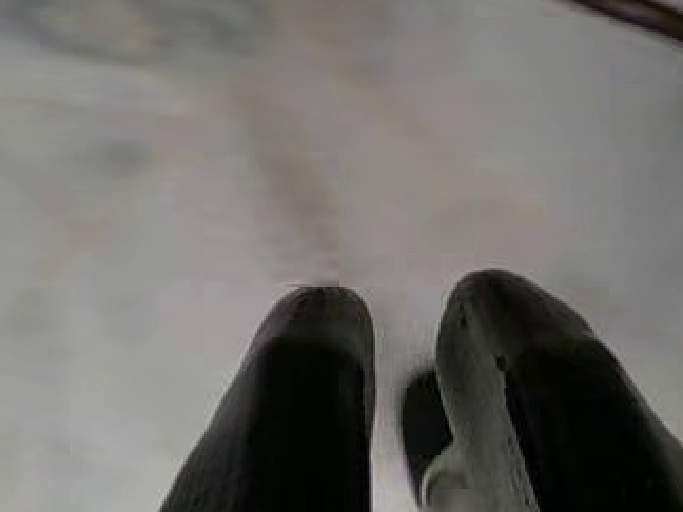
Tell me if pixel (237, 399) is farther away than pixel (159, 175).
No.
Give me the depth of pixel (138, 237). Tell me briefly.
75.2cm or so.
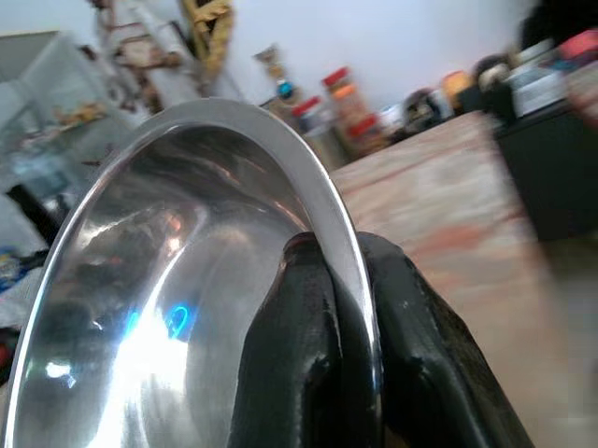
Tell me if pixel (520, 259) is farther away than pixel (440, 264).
No.
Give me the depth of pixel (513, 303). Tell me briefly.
25.7cm or so.
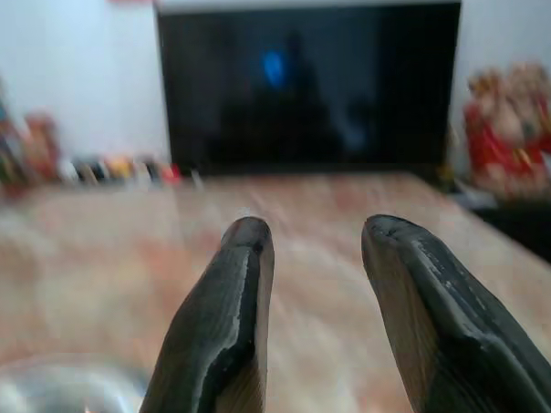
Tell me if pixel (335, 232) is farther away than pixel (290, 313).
Yes.
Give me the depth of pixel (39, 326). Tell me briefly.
33.7cm or so.
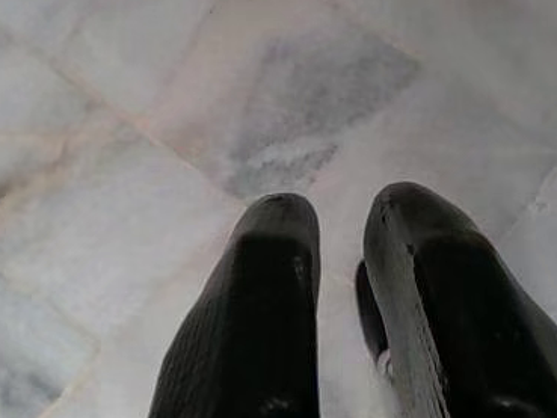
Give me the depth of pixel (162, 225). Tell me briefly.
73.6cm or so.
